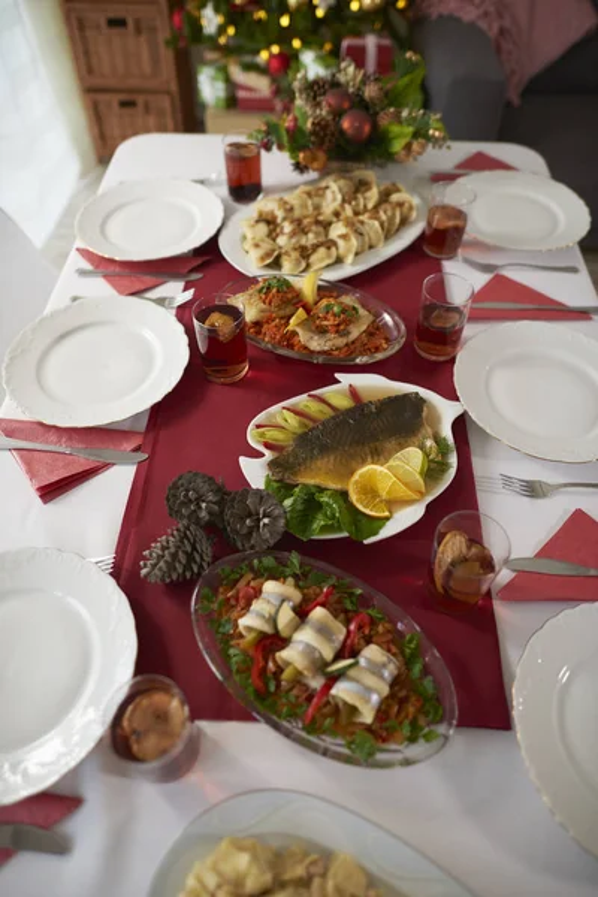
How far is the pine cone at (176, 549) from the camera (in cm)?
92.0
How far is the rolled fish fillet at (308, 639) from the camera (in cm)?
79.2
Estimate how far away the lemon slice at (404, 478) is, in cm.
100.5
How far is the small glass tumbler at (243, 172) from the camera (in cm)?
164.1
